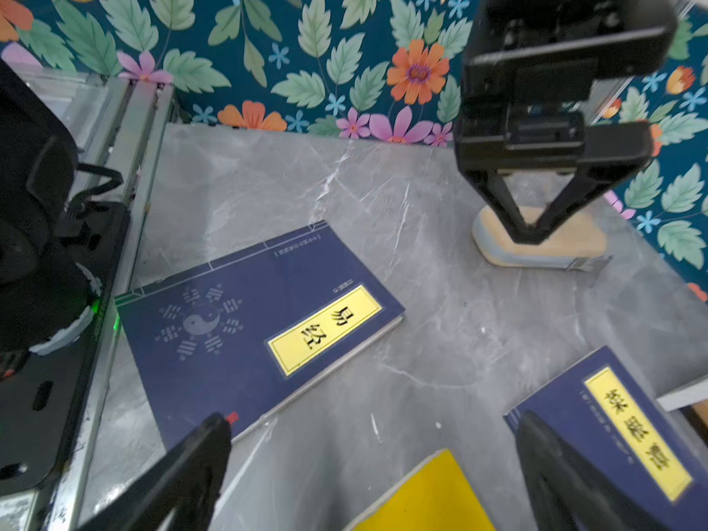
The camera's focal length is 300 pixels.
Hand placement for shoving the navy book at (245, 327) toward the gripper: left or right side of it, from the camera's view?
Left
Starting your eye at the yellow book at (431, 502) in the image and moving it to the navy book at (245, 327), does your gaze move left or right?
Left
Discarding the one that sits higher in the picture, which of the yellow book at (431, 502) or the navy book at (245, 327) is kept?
The yellow book
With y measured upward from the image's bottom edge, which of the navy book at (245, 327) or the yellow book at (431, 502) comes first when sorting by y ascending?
The yellow book
